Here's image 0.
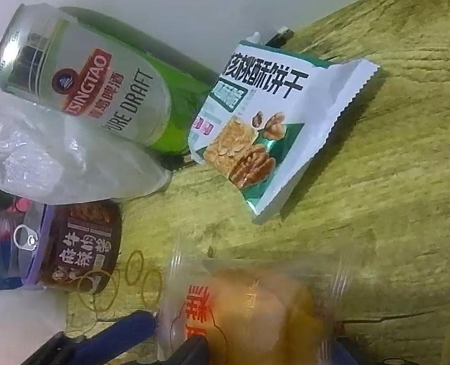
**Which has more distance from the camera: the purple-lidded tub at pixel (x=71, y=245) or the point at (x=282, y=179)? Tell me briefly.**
The more distant is the purple-lidded tub at pixel (x=71, y=245).

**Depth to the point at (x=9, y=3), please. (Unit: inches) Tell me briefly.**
It's 9.0 in away.

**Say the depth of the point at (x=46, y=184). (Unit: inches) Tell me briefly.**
Its depth is about 10.4 in.

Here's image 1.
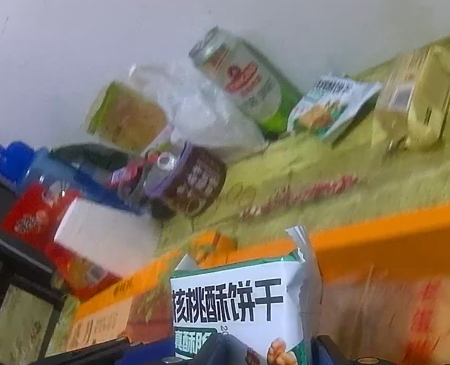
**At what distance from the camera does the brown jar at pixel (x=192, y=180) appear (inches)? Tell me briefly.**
Somewhere near 21.4 in.

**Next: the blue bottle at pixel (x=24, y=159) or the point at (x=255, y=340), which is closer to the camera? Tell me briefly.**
That would be the point at (x=255, y=340).

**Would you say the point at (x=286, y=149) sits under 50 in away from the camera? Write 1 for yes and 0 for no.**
1

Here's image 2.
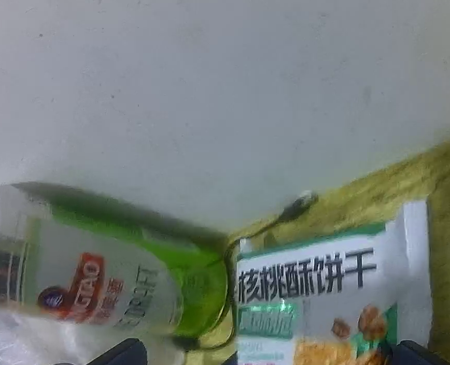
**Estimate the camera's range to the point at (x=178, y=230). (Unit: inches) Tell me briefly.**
Depth: 10.6 in.

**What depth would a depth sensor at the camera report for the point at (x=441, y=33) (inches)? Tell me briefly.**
Roughly 4.9 in.

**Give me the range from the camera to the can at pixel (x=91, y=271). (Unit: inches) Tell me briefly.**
I'd estimate 7.5 in.

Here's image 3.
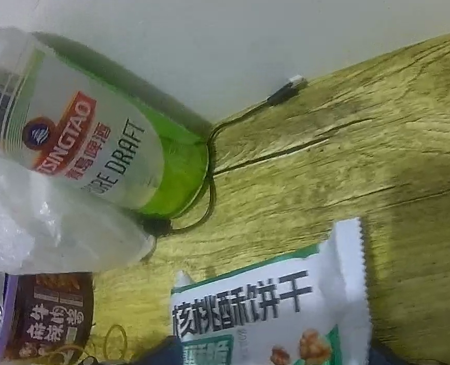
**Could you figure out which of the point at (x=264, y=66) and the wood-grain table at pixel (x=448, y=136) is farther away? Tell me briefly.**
Probably the point at (x=264, y=66).

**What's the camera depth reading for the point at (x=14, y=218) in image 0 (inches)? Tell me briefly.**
Estimated at 16.2 in.

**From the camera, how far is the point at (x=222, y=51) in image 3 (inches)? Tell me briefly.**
That's 8.1 in.

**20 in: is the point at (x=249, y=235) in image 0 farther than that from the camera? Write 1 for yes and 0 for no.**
0

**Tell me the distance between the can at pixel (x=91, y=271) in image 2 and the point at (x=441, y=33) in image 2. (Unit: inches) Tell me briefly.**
Around 7.6 in.

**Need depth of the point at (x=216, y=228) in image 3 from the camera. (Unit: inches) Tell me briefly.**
Roughly 9.0 in from the viewpoint.

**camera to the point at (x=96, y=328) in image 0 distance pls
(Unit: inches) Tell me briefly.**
Its depth is about 13.6 in.

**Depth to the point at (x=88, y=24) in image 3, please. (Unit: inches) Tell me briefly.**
It's about 7.3 in away.

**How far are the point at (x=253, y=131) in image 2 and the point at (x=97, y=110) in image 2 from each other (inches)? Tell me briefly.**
It comes to 2.8 in.

